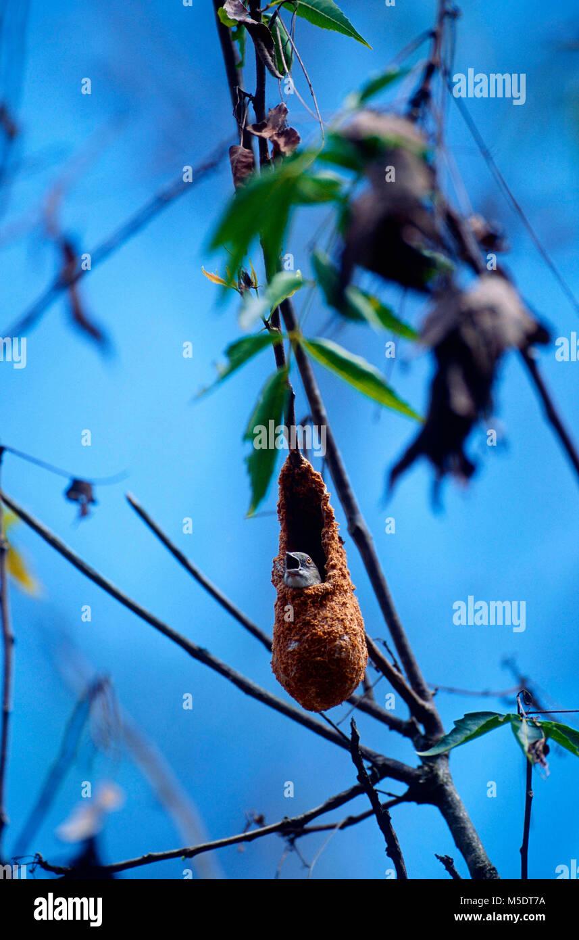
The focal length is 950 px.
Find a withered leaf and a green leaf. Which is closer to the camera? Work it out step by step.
Withered leaf: at (467, 368), depth ≈ 37.6 cm
Green leaf: at (258, 422), depth ≈ 50.2 cm
Compare the depths: 37.6 < 50.2
Answer: withered leaf
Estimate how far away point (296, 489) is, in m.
0.747
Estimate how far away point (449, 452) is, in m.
0.375
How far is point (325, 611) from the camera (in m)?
0.700
